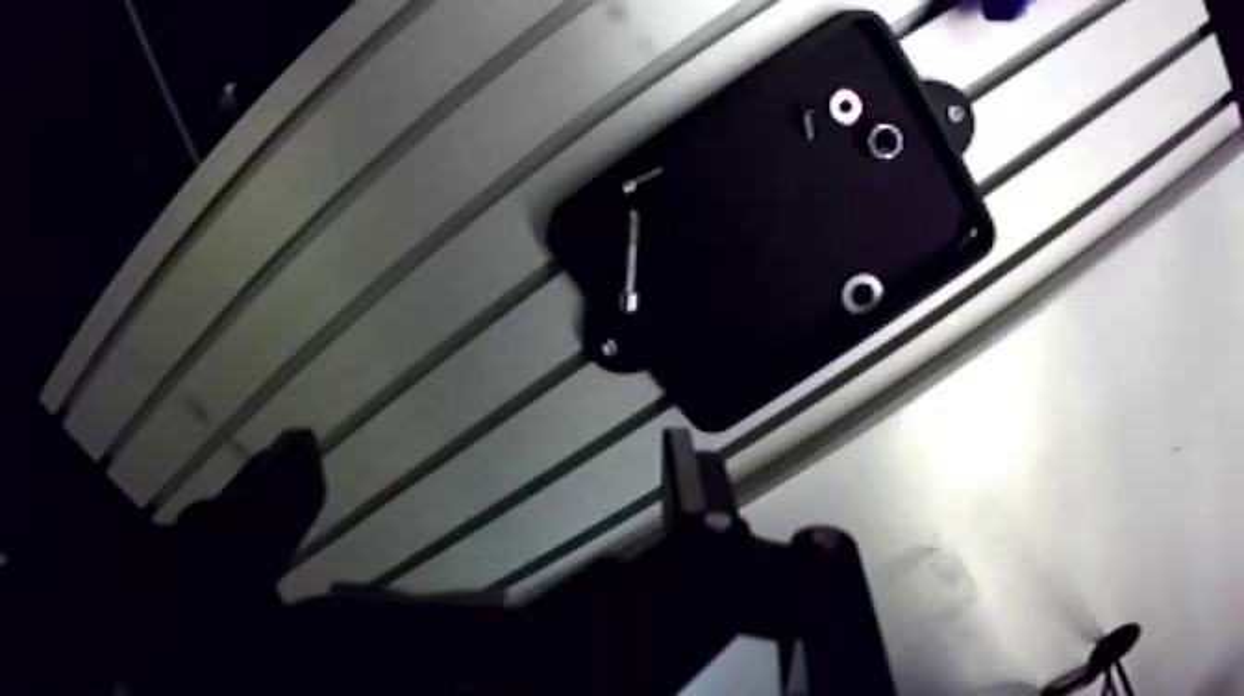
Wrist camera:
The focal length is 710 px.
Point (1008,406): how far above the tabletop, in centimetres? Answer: 0.0
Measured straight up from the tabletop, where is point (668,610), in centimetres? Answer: 27.6
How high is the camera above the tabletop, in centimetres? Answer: 35.2
